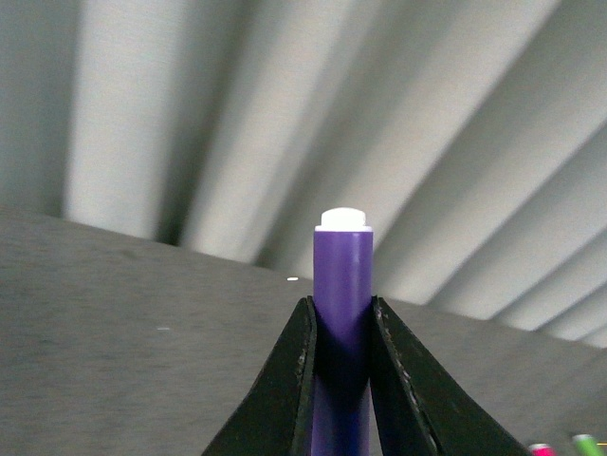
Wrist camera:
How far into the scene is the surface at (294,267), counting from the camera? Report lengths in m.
That's 0.467 m.
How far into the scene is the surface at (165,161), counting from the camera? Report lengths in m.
That's 0.348 m.
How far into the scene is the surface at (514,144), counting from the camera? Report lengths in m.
That's 0.368 m.
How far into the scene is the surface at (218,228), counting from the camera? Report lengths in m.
That's 0.395 m.
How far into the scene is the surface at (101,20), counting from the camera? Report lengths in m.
That's 0.256 m.
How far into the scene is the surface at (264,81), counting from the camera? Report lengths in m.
That's 0.299 m.
